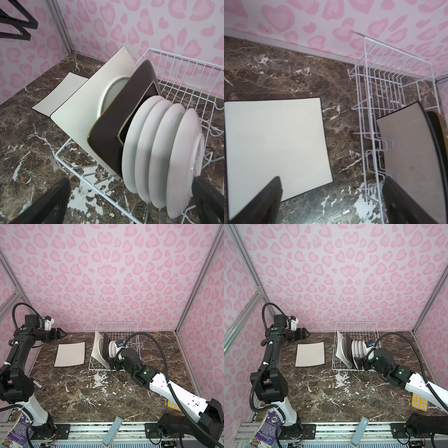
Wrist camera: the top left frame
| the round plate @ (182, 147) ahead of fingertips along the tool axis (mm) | 85 |
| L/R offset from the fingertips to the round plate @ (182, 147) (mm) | 82 right |
